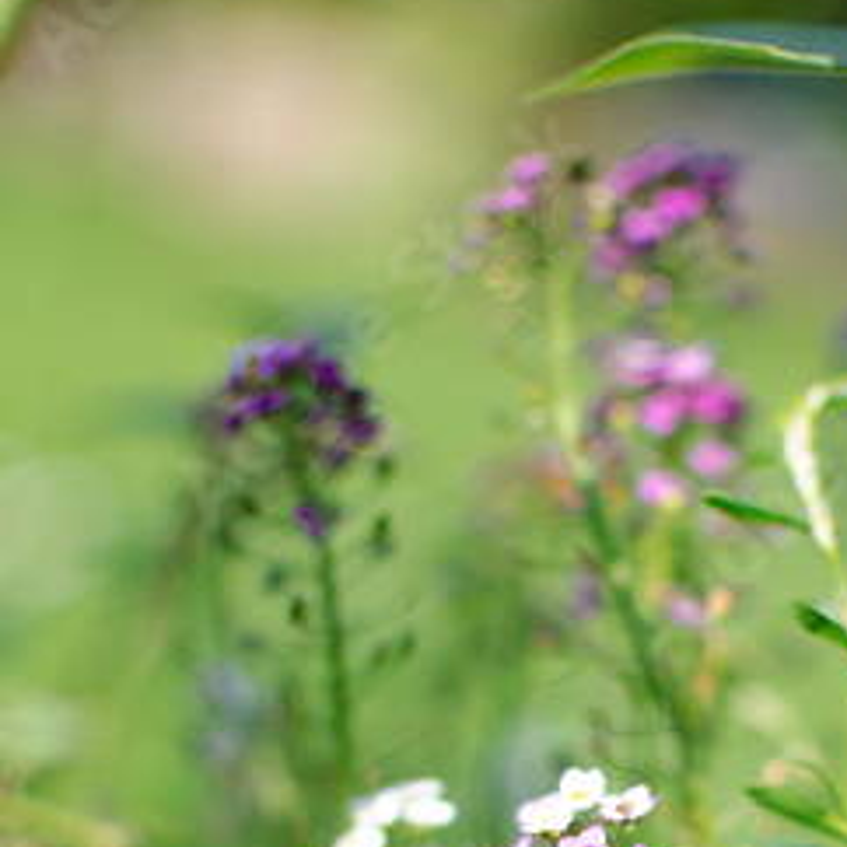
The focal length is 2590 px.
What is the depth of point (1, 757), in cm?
43.0
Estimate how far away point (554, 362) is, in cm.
35.6
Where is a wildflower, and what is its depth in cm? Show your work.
Pixel: (295, 404)
Edges: (236, 355), (355, 453)
Apparent size = √((355 − 236)² + (453 − 355)²) = 154 px
Physical size ≈ 1.9 cm
Depth = focal length × physical size / apparent size = 2590 × 1.9 / 154 = 32.0 cm
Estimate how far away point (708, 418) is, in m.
0.361
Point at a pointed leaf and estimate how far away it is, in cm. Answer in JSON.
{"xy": [820, 50], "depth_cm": 26.9}
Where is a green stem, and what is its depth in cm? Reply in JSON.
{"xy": [624, 600], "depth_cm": 33.5}
